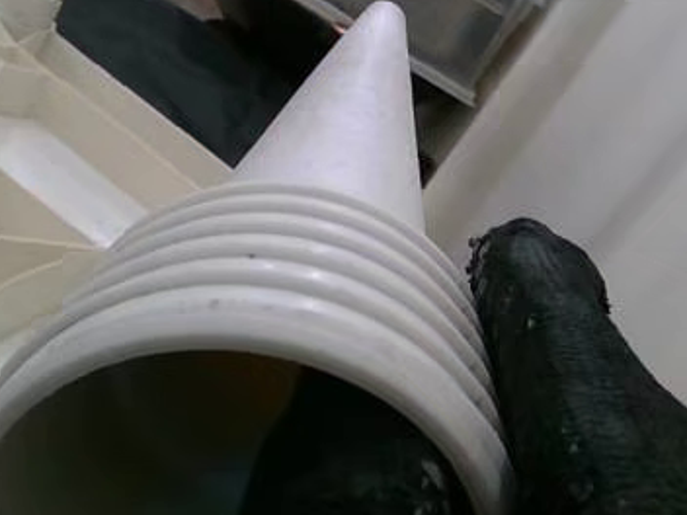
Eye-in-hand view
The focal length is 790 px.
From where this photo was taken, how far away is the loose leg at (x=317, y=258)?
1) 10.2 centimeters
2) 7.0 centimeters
2
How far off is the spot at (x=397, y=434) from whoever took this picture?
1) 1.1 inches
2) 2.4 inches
2
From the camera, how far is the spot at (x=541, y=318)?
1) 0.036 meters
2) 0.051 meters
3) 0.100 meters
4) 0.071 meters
4
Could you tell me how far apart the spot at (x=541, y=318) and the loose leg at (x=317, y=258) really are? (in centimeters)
2.1 centimeters.
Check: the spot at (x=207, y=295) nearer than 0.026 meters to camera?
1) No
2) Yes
1
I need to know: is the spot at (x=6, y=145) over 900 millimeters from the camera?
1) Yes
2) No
2
